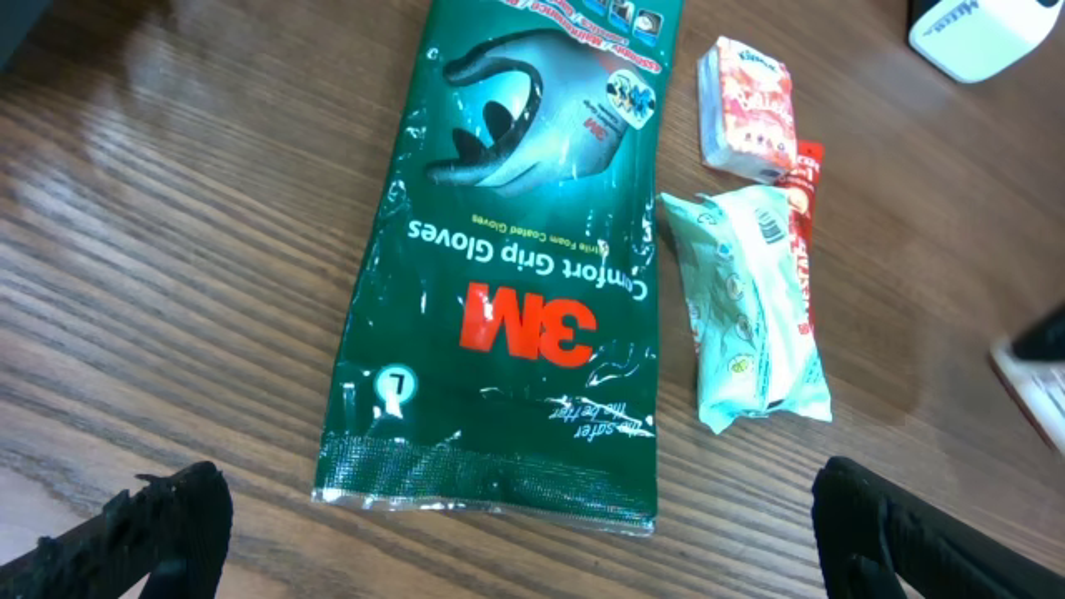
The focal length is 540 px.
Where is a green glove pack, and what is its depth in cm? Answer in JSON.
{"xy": [490, 416], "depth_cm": 21.5}
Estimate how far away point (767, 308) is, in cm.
24.9
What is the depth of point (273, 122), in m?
0.226
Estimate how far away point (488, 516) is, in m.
0.220
